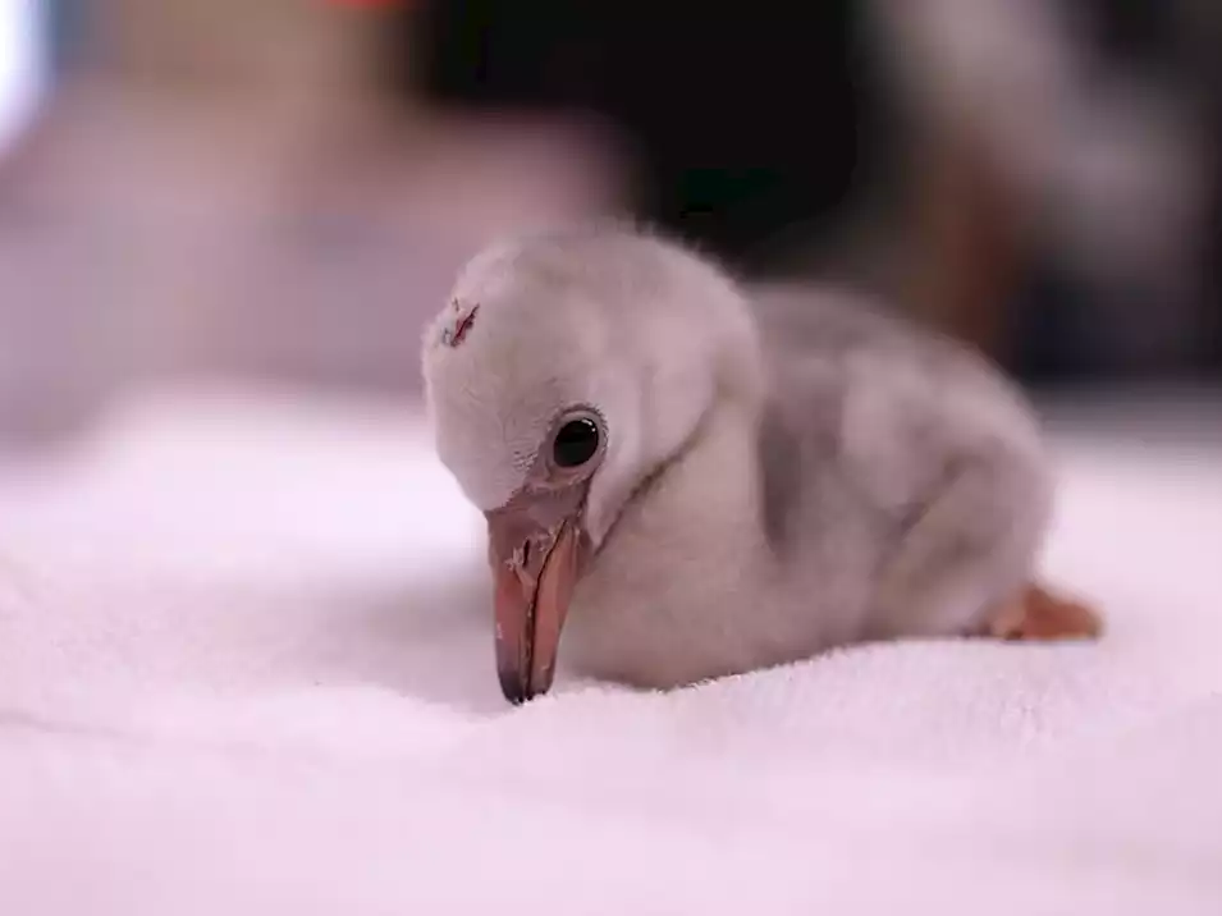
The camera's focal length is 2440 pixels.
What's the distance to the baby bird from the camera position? It's 29.4 cm away.
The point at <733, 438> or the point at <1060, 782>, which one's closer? It looks like the point at <1060, 782> is nearer.
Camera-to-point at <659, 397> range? It's about 28.7 cm away.
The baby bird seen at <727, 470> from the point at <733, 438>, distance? About 0.5 cm, straight-line.
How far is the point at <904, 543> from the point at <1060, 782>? The distance is about 5.6 cm.
